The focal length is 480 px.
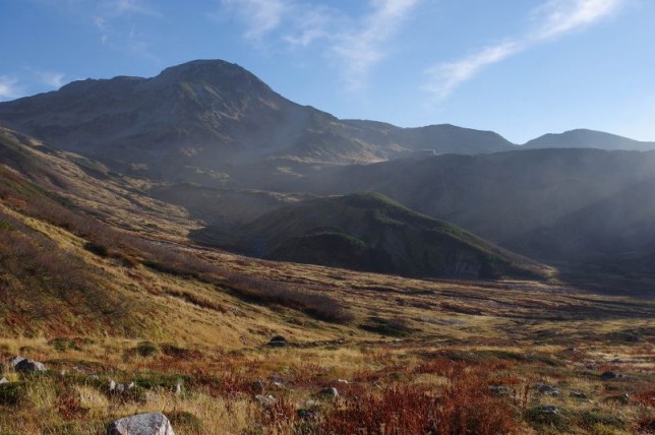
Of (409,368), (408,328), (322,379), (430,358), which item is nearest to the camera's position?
(322,379)

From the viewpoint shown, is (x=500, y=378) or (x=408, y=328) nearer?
(x=500, y=378)

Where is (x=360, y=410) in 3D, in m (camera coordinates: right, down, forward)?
(0.76, 4.44, 11.23)

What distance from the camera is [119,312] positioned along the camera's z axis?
35.4 meters

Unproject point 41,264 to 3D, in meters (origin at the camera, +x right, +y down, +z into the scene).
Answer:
(-20.28, 3.35, 34.10)

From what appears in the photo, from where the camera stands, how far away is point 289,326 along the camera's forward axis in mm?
51402

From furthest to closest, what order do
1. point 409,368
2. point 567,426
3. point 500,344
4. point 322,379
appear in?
point 500,344
point 409,368
point 322,379
point 567,426

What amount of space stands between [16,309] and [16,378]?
65.2ft

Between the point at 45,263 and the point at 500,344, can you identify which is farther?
the point at 500,344

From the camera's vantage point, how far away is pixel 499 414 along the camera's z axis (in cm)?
1111

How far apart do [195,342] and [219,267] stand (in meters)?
39.0

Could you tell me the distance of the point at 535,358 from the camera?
117 feet

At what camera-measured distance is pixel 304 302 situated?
204 feet

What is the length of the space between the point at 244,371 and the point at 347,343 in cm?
2522

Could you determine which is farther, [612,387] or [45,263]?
[45,263]

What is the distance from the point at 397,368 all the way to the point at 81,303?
22282mm

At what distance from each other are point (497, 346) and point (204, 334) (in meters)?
28.7

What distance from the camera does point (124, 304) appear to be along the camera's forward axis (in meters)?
36.9

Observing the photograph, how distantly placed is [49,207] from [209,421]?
65621 millimetres

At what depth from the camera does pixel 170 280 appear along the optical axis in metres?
52.9

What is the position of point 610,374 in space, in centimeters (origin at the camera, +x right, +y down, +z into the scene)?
(1594, 884, 2738)

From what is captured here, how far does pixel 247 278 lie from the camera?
68.8 metres

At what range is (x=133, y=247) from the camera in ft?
207
